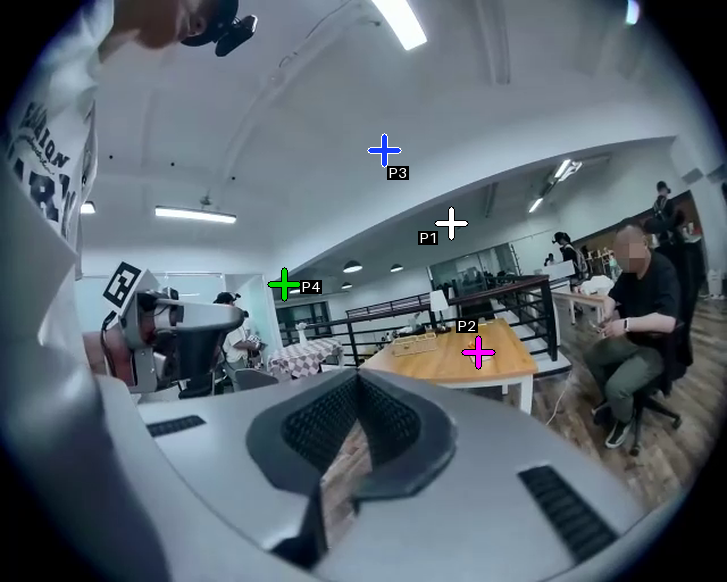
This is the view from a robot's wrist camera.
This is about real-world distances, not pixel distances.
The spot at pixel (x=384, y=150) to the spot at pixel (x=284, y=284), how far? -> about 5.6 metres
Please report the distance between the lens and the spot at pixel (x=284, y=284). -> about 6.2 metres
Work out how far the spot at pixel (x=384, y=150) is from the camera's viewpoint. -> about 2.1 metres
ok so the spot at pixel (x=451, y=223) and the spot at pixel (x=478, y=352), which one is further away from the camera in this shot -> the spot at pixel (x=451, y=223)
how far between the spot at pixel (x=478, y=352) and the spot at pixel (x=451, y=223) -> about 6.3 metres
